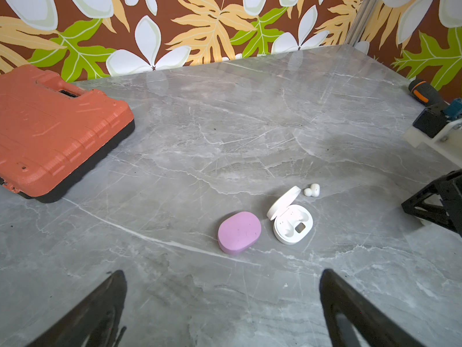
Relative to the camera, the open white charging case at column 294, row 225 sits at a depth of 26.5 cm.
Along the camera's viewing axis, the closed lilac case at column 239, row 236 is 24.5 cm out.
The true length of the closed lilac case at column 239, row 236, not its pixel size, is 6.1 cm.
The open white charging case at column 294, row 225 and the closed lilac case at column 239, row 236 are 8.0 cm apart.
